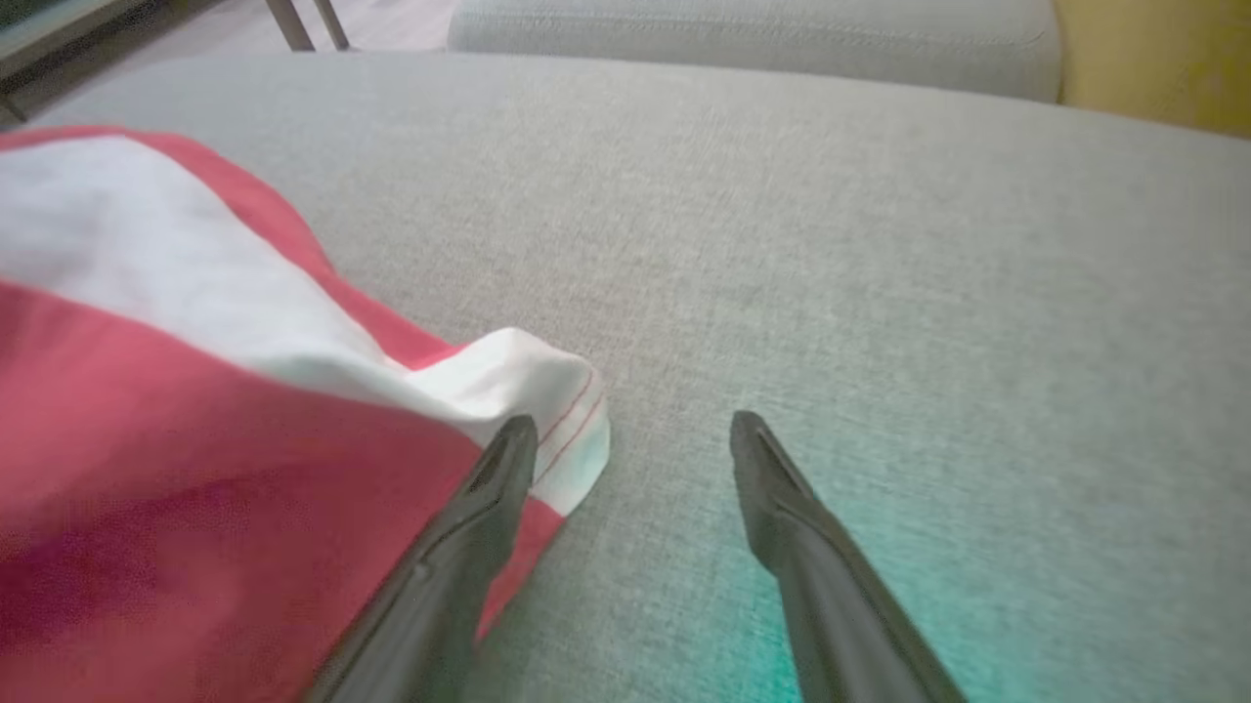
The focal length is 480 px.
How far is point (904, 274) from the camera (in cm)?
14.4
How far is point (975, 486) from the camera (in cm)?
10.8
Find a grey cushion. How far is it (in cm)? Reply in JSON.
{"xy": [962, 45], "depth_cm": 34.0}
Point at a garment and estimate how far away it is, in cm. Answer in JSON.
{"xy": [249, 416], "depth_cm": 7.3}
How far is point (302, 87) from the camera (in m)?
0.281
